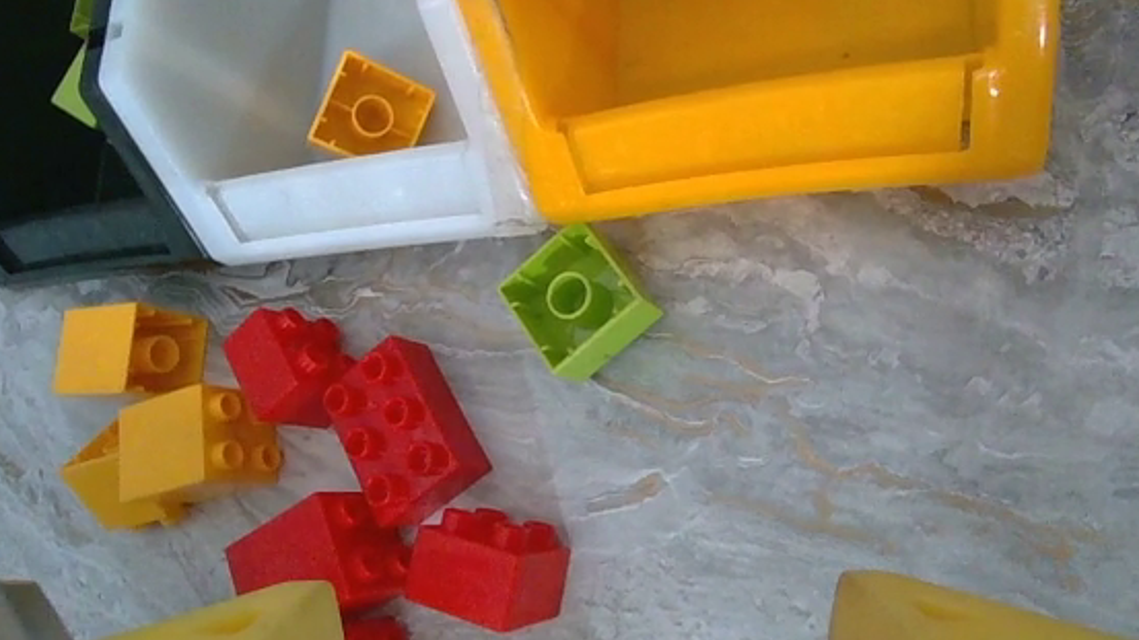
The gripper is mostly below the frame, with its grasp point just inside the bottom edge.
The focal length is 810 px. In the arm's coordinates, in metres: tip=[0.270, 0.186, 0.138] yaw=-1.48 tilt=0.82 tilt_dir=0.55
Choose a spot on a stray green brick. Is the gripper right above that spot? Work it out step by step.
Stray green brick: pixel (579, 299)
Going straight down, the gripper lands at: (799, 571)
Gap right in the image ≈ -0.052 m
Gap up in the image ≈ 0.074 m
Image right, in the arm's axes = (cos(yaw), sin(yaw)) = (cos(-1.48), sin(-1.48)) = (0.091, -0.996)
Image up, in the arm's axes = (-sin(yaw), cos(yaw)) = (0.996, 0.091)
Move = gap right · image right + gap up · image up = -0.052 · (0.091, -0.996) + 0.074 · (0.996, 0.091) = (0.069, 0.059) m
Target = tip + move = (0.270, 0.186) + (0.069, 0.059) = (0.339, 0.245) m
Distance to move = √(0.069² + 0.059²) = 0.091 m
Lined up (within 0.02 m)? 0.091 ≥ 0.02, so no
